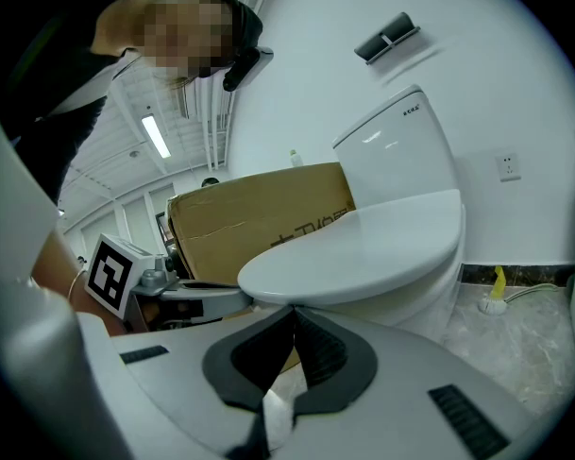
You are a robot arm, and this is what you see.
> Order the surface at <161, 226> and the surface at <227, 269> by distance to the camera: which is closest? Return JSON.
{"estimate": "surface at <227, 269>"}
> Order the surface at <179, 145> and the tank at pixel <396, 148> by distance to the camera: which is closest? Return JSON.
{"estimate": "tank at pixel <396, 148>"}
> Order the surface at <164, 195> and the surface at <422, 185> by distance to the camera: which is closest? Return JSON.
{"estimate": "surface at <422, 185>"}
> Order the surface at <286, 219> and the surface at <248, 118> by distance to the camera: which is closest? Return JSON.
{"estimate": "surface at <286, 219>"}
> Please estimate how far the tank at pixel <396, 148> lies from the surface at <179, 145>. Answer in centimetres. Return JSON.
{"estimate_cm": 385.6}
